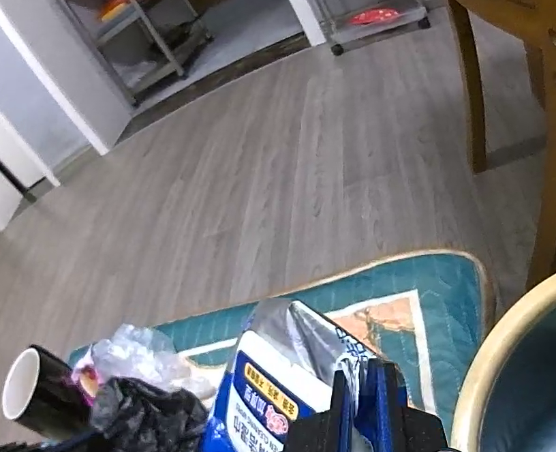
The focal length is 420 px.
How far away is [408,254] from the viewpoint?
1.193 ft

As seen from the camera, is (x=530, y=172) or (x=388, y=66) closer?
(x=530, y=172)

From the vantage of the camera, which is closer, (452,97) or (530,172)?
(530,172)

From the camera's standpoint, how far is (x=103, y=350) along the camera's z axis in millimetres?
393

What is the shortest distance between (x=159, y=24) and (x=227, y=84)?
3.322ft

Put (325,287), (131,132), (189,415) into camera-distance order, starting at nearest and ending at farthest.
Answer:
(189,415) → (325,287) → (131,132)

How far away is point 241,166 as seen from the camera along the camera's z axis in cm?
111.0

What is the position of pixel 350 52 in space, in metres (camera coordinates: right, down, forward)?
(0.218, -0.588, 1.313)

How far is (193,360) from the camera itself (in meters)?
0.402

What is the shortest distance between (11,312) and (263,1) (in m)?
2.408

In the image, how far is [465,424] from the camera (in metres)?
0.212

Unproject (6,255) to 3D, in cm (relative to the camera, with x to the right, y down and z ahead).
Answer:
(-149.9, 10.3, 193.9)

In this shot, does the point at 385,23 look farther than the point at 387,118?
Yes

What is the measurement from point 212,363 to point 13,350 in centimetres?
123.2

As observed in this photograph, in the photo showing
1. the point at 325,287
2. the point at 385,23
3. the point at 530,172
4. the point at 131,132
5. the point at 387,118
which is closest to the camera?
the point at 325,287

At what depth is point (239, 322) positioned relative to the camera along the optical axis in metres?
0.402

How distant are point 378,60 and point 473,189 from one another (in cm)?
66.9

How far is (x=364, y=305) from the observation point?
340mm

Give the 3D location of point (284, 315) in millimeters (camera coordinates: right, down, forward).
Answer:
(2, 39, 182)

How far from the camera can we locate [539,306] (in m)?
0.236

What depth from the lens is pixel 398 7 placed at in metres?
1.248

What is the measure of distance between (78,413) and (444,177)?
2.257 ft

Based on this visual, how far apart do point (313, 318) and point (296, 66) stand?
1.395m
